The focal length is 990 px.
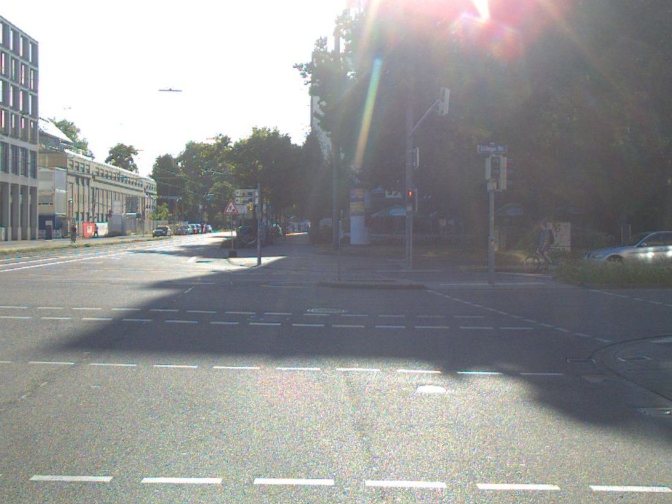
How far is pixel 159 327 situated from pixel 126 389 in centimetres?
582

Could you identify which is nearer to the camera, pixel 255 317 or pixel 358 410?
pixel 358 410

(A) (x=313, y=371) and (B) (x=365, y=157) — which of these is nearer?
(A) (x=313, y=371)

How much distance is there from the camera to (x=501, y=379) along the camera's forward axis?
11.0m

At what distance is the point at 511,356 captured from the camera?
12.8 meters

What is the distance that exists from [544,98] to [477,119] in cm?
300

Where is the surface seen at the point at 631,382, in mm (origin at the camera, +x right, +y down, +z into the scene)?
(3200, 1346, 10805)

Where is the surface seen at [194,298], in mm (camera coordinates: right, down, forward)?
(-2984, 935, 20888)

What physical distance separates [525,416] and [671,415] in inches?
52.5

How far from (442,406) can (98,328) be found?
738cm

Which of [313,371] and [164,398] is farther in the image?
[313,371]

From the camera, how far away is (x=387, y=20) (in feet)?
157

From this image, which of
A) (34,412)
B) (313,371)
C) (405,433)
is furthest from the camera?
(313,371)

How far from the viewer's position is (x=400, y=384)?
33.8ft

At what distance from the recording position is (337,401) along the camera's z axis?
927cm

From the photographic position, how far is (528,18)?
42.1 meters

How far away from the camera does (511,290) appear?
2353 centimetres

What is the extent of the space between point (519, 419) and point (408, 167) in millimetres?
32497

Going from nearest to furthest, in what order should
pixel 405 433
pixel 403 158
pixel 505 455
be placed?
pixel 505 455
pixel 405 433
pixel 403 158

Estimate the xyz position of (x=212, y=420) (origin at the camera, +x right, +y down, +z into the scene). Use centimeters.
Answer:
(-101, 131, 815)

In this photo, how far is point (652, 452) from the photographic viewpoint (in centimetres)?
754

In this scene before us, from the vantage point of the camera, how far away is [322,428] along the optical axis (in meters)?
8.11

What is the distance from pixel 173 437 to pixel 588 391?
15.6ft
